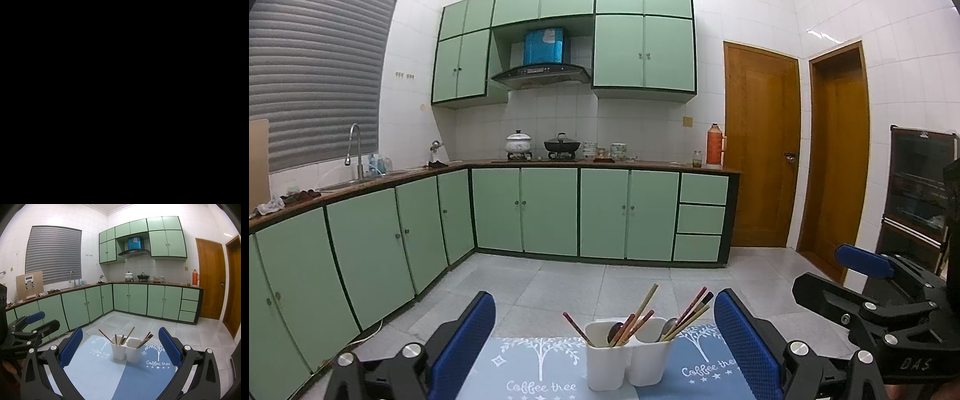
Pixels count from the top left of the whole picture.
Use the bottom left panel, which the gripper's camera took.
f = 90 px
1. From the camera, how far is point 149,276? A rough figure will do.
2.1 m
2. Say which is nearer to the lens: point 118,241 or the mat at 120,377.
the mat at 120,377
3. What is the distance between point 118,241 and point 54,297, measured point to point? A rough figure will do.
2.1 m
4. What's the front-to-back distance from point 54,297 to point 157,331, relative to the camera? A rough figure will do.
0.3 m
5. For this image, determine the depth of point 102,236. A rough figure will do.
2.2 m
6. For this photo, is point 194,285 or point 128,341 closer to the camera?
point 128,341
7. How much is the distance from point 102,236 to the mat at 120,377? A rough figure will do.
3.1 m
